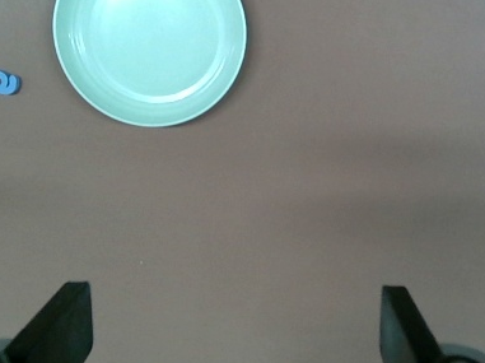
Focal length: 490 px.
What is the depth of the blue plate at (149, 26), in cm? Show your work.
Actual span ≈ 19.7 cm
Edges: (54, 29), (245, 29)
Apparent span = 245 − 54 = 191 px
Distance = focal length × actual span / apparent span = 490 × 19.7 / 191 = 50.5 cm
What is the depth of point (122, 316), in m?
0.60
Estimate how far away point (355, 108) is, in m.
0.57
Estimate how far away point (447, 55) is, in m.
0.56
